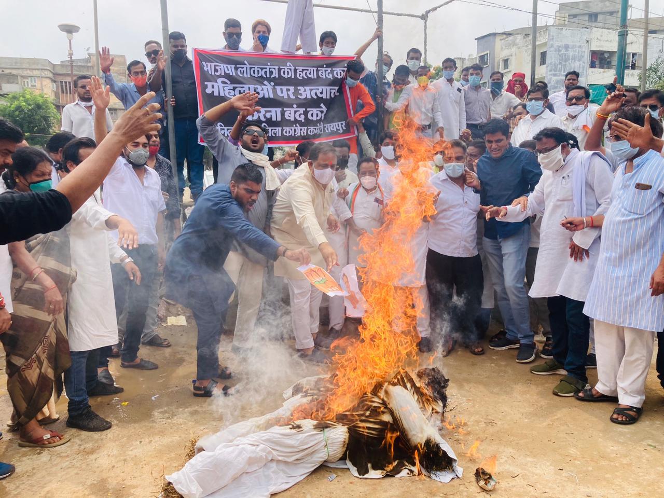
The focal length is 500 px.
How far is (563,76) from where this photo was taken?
39250 mm

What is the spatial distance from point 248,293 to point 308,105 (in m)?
3.34

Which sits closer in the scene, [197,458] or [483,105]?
[197,458]

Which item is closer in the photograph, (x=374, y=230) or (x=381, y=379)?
(x=381, y=379)

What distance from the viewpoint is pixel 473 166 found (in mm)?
7234

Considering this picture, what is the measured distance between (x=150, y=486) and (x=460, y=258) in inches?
172

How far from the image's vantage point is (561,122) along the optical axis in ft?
27.2

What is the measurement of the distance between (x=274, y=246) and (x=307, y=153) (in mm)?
2381

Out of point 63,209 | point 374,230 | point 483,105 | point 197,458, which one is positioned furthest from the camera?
point 483,105

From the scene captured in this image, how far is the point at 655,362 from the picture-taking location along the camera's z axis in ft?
19.4

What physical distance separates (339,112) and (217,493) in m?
6.16

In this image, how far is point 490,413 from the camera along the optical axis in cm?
471

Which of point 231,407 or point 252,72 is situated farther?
point 252,72

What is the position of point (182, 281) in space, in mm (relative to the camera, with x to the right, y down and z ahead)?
(-1506, 332, 5035)

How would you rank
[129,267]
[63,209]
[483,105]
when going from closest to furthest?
[63,209] → [129,267] → [483,105]

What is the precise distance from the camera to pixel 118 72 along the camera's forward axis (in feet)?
146

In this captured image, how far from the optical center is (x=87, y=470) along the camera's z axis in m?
3.85

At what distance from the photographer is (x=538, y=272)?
5.70 metres

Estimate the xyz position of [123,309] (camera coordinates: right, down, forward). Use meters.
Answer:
(-2.52, 0.73, 6.05)

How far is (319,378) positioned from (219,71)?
4.89 meters

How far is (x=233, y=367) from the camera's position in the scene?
5816mm

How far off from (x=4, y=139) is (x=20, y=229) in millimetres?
2017

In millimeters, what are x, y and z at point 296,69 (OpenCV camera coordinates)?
(-547, -2758, 7699)
